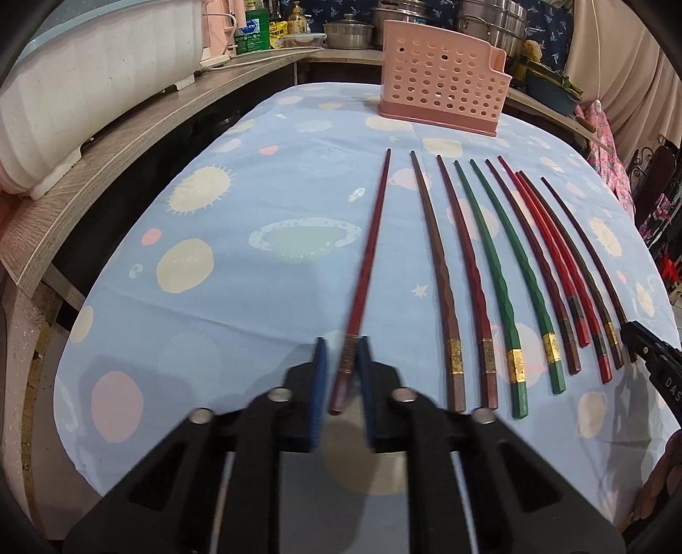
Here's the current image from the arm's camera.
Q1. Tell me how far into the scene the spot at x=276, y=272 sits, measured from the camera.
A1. 15.6 cm

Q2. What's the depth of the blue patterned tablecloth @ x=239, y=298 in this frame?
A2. 14.5 cm

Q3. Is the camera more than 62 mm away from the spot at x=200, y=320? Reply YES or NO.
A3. YES

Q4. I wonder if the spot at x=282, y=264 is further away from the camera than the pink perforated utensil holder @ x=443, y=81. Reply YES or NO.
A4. NO

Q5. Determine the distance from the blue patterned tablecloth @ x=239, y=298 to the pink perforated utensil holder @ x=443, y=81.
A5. 34.9 cm

